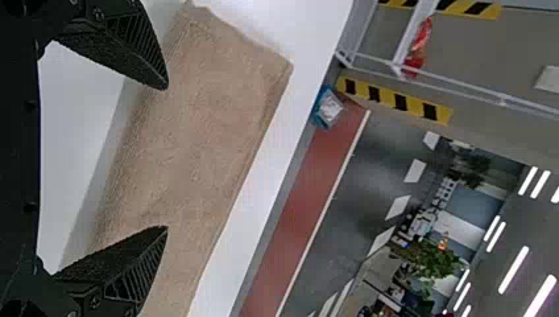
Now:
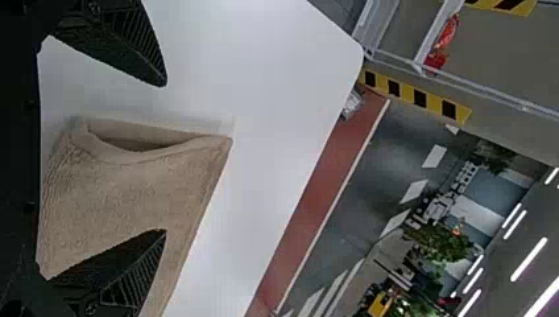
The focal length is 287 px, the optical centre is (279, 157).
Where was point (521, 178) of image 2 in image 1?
[496, 191]
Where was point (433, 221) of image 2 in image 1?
[418, 237]
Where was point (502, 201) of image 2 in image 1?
[482, 214]
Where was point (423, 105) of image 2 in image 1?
[404, 108]
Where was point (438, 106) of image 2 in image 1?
[419, 108]
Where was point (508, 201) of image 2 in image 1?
[487, 214]
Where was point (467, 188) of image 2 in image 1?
[447, 203]
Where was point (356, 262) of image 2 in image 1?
[346, 283]
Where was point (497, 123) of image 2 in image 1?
[478, 121]
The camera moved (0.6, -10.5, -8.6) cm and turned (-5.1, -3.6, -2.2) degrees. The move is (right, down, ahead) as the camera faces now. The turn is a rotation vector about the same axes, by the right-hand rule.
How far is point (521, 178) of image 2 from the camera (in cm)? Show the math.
Match in image 1: (496, 191)
Lens distortion: small
Without the rotation = (496, 191) rotated by (5.1, 3.6, 2.2) degrees = (523, 175)
Parallax in y = 175 - 178 = -3 px, too small to triangulate
Depth: about 1054.7 cm
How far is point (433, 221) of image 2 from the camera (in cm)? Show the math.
Match in image 1: (418, 237)
Lens distortion: small
Without the rotation = (418, 237) rotated by (5.1, 3.6, 2.2) degrees = (435, 218)
Parallax in y = 218 - 221 = -3 px, too small to triangulate
Depth: about 855.1 cm
